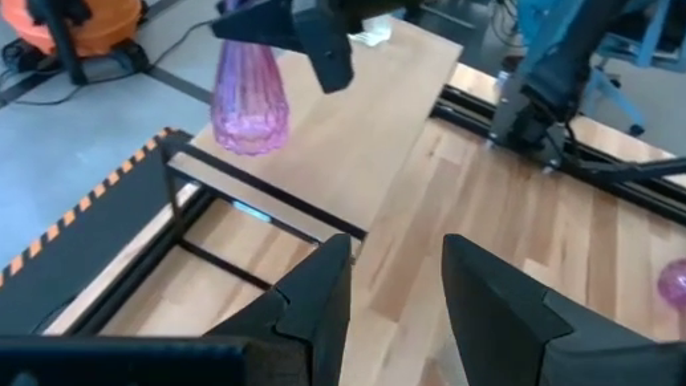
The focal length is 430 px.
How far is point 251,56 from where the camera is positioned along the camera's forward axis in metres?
0.34

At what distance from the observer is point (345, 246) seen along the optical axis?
0.314 feet

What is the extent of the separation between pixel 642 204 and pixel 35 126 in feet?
6.31

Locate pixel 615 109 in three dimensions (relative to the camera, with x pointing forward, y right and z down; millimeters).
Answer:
(2355, 1560, -478)

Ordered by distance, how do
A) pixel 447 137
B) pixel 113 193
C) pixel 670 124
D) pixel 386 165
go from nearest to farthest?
1. pixel 386 165
2. pixel 447 137
3. pixel 113 193
4. pixel 670 124

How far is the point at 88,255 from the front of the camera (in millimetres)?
1352

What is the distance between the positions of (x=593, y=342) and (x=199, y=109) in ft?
6.34

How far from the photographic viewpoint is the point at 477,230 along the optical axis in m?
0.61

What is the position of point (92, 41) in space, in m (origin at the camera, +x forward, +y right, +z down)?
(1.793, -1.033, -0.626)

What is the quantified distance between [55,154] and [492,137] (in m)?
1.55

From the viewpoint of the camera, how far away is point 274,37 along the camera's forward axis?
306 mm

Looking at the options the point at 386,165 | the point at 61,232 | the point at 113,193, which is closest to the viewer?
the point at 386,165

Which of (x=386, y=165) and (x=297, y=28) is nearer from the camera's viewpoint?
(x=297, y=28)

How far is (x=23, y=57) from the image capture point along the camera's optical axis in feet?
5.72

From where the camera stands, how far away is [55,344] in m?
0.04

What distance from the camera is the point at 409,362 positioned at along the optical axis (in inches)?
18.96

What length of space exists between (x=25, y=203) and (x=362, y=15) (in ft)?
5.15

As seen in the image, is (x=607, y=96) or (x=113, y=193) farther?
(x=607, y=96)

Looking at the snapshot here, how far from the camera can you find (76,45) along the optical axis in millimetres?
1761

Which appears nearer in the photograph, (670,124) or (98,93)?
(98,93)

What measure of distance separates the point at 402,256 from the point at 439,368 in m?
0.14

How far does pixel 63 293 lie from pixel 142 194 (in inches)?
15.33

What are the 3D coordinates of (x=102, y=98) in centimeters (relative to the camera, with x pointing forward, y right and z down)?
(178.2, -97.8, -38.6)
